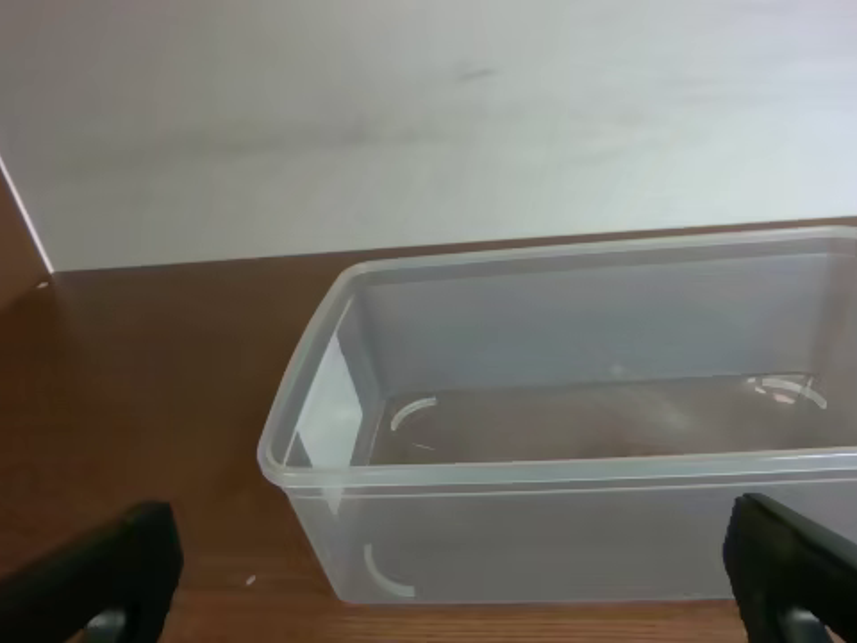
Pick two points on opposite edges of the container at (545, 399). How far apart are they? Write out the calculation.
True size ~ 19.6 cm
Opposite edges: (637, 242), (647, 599)
Size in the image = sqrt((647 - 637)**2 + (599 - 242)**2) = 357 px
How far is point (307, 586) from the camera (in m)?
0.29
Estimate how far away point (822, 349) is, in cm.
37.0
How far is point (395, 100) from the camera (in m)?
0.57
